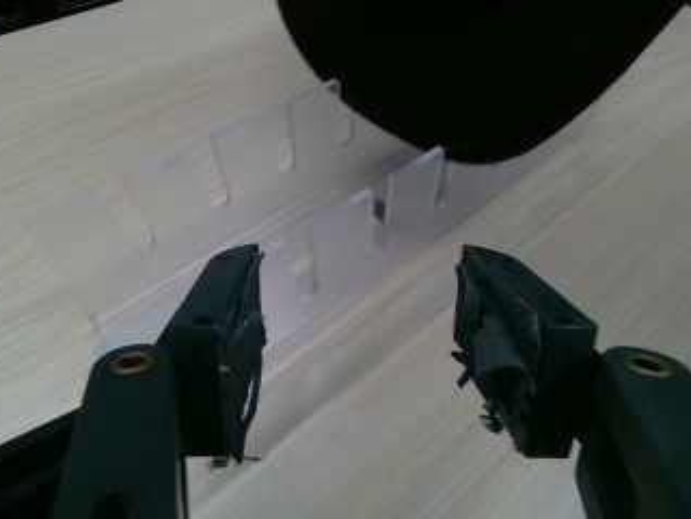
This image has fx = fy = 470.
1. What depth does the camera see the rack near (221, 184) at?
8.5 inches
2. What depth does the camera see the cloth near (480, 65) at?
6.9 inches
3. What depth does the camera see the spot at pixel (588, 463) at?
2.9 inches
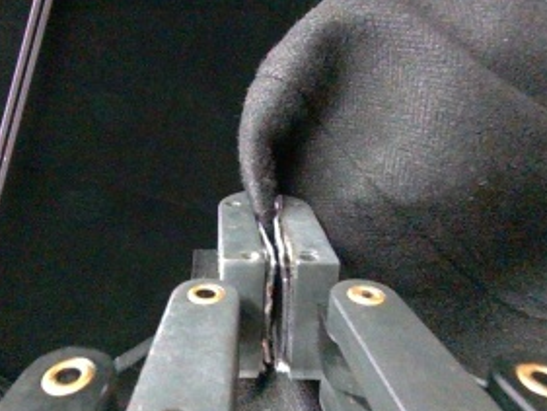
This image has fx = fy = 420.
4. What depth does the camera see the spot at pixel (65, 246) at?
42.2 inches
5. What depth does the camera see the spot at pixel (261, 22) at?
45.6 inches
6. What depth does the camera see the spot at pixel (90, 295) at?
44.9 inches
